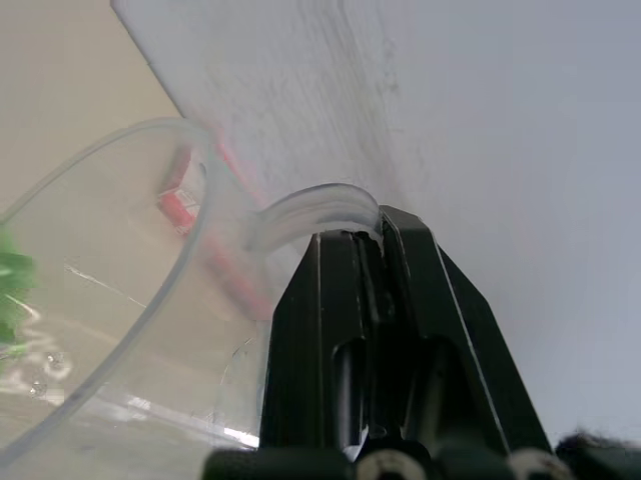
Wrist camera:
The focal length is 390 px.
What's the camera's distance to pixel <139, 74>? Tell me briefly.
Along the camera's viewing axis, pixel <139, 74> is 48.5 cm out.
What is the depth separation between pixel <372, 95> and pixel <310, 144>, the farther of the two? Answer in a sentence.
Along the viewing axis, pixel <310, 144> lies beyond pixel <372, 95> by 9.4 cm.
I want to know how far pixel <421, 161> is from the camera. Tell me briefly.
The z-distance from the camera to pixel <421, 161> is 54.8 cm.
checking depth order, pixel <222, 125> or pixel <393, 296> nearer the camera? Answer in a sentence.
In the depth comparison of pixel <222, 125> and pixel <393, 296>, the closer one is pixel <393, 296>.
